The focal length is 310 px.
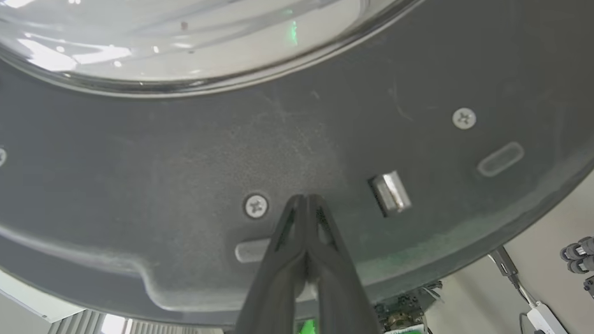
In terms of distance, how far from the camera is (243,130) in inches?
6.03

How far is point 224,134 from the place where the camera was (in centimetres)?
15.3

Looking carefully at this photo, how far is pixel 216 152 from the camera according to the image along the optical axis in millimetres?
150

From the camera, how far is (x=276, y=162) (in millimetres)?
145

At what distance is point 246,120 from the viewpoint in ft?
0.508

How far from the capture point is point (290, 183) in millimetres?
139

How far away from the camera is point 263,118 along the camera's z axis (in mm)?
154

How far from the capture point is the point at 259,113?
0.155 metres

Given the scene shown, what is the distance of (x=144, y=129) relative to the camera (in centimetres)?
15.5
